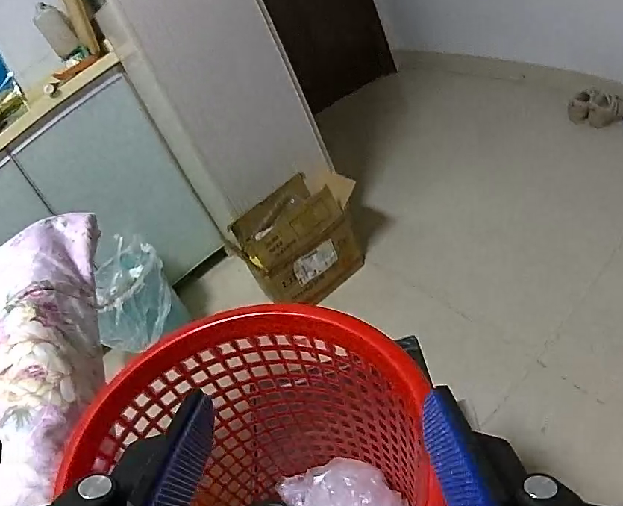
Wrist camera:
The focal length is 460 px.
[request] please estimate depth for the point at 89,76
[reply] about 42.0in
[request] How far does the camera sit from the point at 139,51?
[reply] about 35.5in
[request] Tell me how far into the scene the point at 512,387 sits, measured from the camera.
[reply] about 32.9in
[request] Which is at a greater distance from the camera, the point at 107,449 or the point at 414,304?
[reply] the point at 414,304
